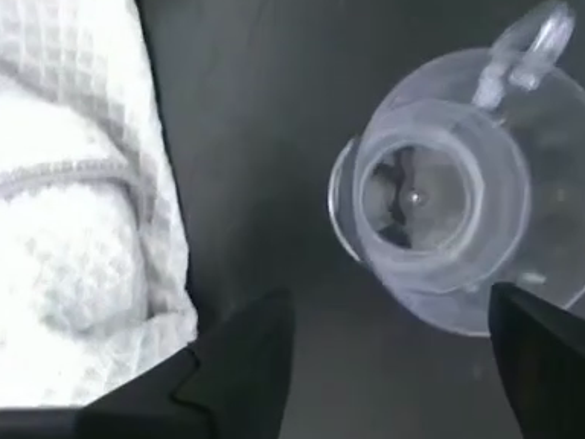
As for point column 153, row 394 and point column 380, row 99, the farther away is point column 380, row 99.
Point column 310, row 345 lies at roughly 21.1 cm from the camera.
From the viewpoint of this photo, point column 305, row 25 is 20.6 cm away.
